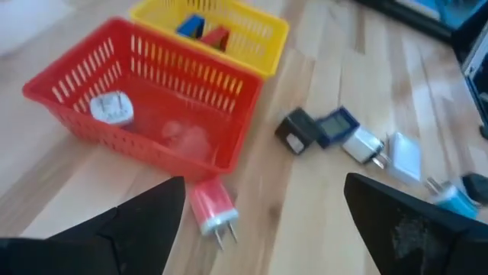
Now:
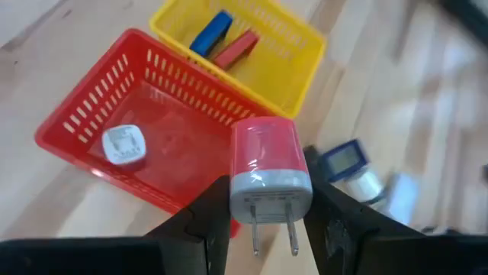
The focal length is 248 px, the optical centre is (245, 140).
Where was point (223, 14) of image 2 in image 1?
[196, 17]
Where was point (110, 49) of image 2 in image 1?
[97, 29]
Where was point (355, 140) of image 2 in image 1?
[342, 109]
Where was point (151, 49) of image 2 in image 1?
[134, 34]
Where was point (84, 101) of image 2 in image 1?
[72, 71]
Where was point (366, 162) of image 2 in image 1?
[356, 125]
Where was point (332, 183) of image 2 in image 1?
[330, 149]
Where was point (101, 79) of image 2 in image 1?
[89, 55]
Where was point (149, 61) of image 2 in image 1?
[133, 49]
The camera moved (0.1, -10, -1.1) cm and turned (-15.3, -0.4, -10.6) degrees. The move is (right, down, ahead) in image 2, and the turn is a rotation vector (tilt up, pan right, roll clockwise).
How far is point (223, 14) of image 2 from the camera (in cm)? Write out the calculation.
Same point in image 1: (196, 17)
Lens distortion: small
Corrected for the turn = (196, 17) rotated by (15.3, 0.4, 10.6) degrees = (223, -89)
Disparity in y = -89 − 14 = -103 px
Pixels from centre = -89 − 140 = -229 px
Depth = (focal length × move down − pixels from centre × move ahead) ÷ disparity = (248 × (-10) − (-229) × (-1.1)) ÷ (-103) = (-2480 − 251.9) ÷ (-103) = -2731.9 ÷ (-103) = 26.5 cm
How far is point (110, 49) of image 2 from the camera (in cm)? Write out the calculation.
Same point in image 1: (97, 29)
Lens distortion: small
Corrected for the turn = (97, 29) rotated by (15.3, 0.4, 10.6) degrees = (104, -96)
Disparity in y = -96 − 49 = -145 px
Pixels from centre = -96 − 140 = -236 px
Depth = (focal length × move down − pixels from centre × move ahead) ÷ disparity = (248 × (-10) − (-236) × (-1.1)) ÷ (-145) = (-2480 − 259.6) ÷ (-145) = -2739.6 ÷ (-145) = 18.9 cm
